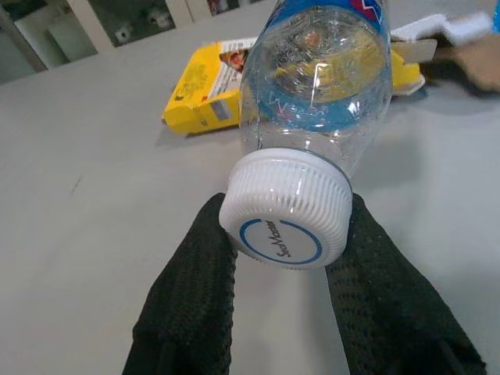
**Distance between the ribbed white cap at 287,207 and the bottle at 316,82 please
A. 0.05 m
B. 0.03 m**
A

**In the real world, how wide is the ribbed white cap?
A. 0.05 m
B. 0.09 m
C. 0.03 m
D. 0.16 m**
C

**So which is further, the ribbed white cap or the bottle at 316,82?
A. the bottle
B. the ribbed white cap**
A

